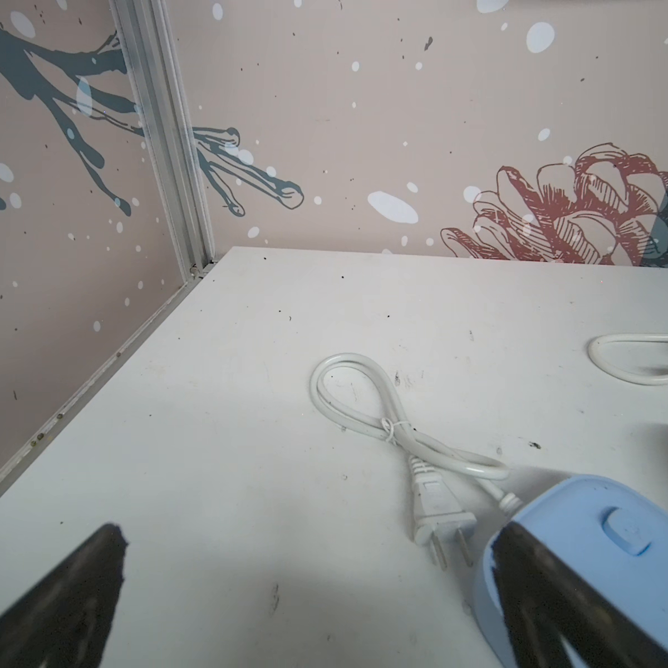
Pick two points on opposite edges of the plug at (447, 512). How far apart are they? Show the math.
True size: about 2.8 cm
Endpoints: (413, 514), (467, 511)
Size in pixels = sqrt((467 - 413)^2 + (514 - 511)^2) = 54 px
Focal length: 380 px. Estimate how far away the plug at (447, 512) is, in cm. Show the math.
Distance from the camera = focal length * true size / size in pixels = 380 * 2.8 / 54 = 19.7 cm
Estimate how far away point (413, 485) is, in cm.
21.4
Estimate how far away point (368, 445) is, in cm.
24.7
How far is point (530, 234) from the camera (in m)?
0.44
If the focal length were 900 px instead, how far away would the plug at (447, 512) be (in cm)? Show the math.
Distance from the camera = focal length * true size / size in pixels = 900 * 2.8 / 54 = 46.7 cm
